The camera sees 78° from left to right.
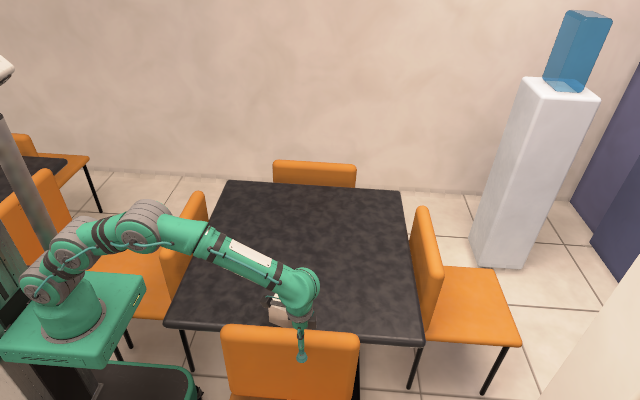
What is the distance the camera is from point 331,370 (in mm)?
1281

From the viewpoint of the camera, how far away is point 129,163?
3392 mm

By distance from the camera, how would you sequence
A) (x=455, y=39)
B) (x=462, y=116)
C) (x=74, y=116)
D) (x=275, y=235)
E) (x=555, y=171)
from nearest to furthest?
(x=275, y=235) < (x=555, y=171) < (x=455, y=39) < (x=462, y=116) < (x=74, y=116)

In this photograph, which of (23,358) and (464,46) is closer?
(23,358)

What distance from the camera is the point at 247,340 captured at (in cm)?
122.0

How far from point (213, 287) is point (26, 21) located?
2591mm

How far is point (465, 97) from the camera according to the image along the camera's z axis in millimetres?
2868

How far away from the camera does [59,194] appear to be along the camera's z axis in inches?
78.56

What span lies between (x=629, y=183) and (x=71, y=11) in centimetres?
385.1

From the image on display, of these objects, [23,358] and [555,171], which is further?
[555,171]

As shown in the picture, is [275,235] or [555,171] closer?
[275,235]

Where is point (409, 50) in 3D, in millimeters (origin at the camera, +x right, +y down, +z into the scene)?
(606, -1013, 2702)

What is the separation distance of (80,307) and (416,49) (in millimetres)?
2445

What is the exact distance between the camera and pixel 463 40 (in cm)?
264.3

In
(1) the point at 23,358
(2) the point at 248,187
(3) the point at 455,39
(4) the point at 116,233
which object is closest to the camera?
(4) the point at 116,233

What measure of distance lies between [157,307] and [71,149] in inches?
90.59

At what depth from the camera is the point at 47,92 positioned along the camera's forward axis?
3.055m

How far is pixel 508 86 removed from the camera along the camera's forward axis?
280.2cm

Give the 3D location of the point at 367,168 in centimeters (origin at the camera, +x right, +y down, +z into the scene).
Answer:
(38.9, -25.8, 327.0)

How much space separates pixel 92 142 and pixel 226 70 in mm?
1359

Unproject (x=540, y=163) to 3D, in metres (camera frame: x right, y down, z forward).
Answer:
(1.206, -0.200, 2.181)

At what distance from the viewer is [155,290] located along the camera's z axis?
1.810m

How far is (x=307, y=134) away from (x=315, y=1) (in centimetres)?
94.9
